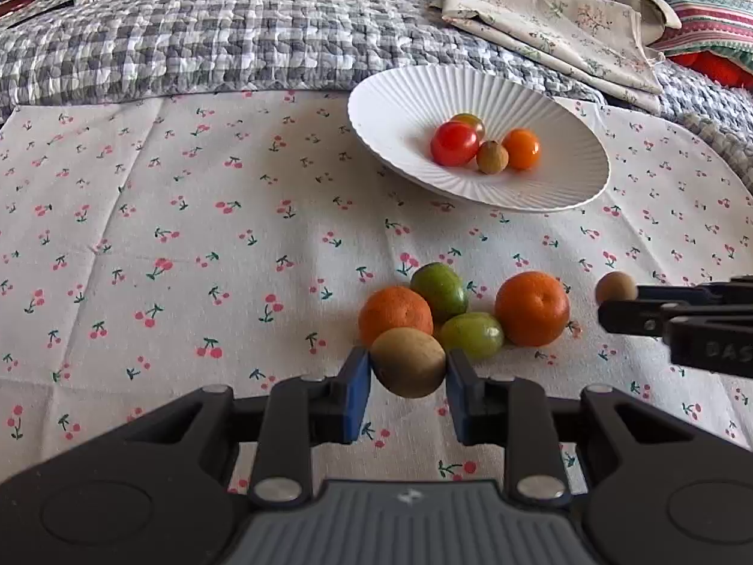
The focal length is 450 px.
Would the small kiwi @ (492, 157) get closer to the centre if the camera's view shifted left?
Options: no | yes
no

In the OpenGL convention, where the camera looks down the negative z axis, which object has the more negative z value, the yellow-brown kiwi @ (408, 362) or the small kiwi @ (492, 157)?
Options: the small kiwi | the yellow-brown kiwi
the small kiwi

Comparing closeness to the camera, which of these claims is accurate: the yellow-brown kiwi @ (408, 362) is nearer or the dark tomato @ (471, 123) is nearer?
Options: the dark tomato is nearer | the yellow-brown kiwi is nearer
the yellow-brown kiwi is nearer

